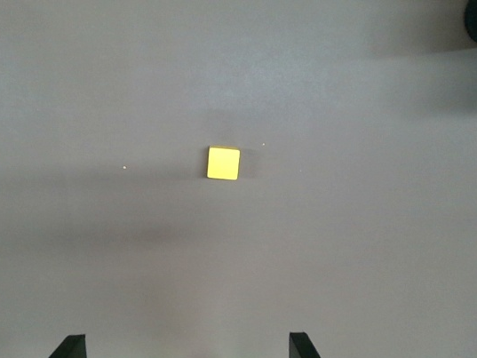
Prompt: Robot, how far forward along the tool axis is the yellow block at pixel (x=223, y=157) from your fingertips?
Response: about 41.7 centimeters

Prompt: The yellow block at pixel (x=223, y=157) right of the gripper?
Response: yes

